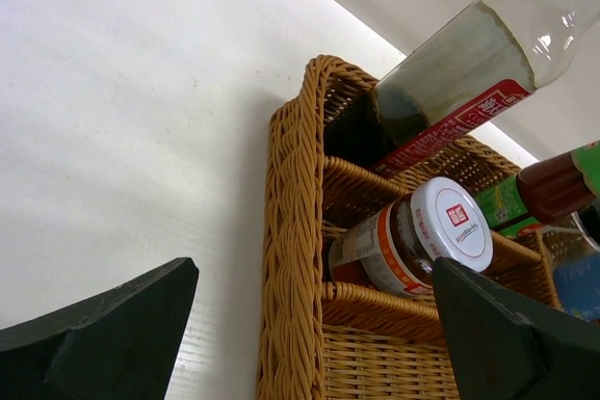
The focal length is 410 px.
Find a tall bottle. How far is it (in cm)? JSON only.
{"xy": [514, 40], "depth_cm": 21.2}
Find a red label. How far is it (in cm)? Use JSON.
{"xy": [506, 91], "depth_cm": 22.4}
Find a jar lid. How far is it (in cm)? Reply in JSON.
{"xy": [451, 229], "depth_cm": 23.0}
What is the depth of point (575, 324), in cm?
8.3
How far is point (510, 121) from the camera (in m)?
0.642
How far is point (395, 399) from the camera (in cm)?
27.6
